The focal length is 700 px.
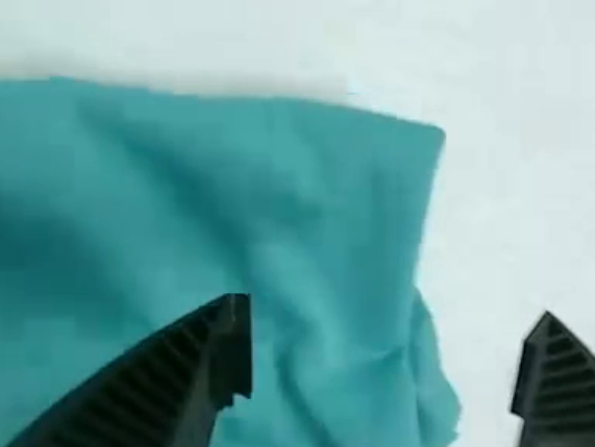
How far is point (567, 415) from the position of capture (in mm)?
97

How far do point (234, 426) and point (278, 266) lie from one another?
43mm

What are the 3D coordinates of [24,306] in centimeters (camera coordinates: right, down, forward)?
(-6.6, 2.0, 16.8)

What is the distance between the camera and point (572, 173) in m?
0.22

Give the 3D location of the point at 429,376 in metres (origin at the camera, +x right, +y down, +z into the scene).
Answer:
(0.038, 0.044, 0.203)

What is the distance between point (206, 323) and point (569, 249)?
0.14 meters

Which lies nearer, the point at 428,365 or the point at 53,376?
the point at 53,376

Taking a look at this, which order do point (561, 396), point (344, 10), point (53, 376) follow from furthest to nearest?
point (344, 10), point (53, 376), point (561, 396)

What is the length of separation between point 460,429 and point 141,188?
12.0cm

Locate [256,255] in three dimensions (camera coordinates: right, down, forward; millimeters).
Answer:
(-11, 8, 179)

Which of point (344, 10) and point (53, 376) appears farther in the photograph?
point (344, 10)

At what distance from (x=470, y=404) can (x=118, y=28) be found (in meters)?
0.15

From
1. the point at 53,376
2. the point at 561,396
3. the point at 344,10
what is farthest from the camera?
the point at 344,10

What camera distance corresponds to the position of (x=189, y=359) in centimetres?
11.3

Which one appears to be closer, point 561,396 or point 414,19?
point 561,396

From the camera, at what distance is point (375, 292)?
188 millimetres

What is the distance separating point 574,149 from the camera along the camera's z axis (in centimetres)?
22.2

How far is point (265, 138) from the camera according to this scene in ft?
0.58

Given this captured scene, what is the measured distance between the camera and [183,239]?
17.6 cm

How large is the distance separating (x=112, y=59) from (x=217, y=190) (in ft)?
0.15

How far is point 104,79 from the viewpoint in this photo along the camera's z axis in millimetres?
185

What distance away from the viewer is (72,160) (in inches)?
6.45

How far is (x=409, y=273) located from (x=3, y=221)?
10.3 centimetres
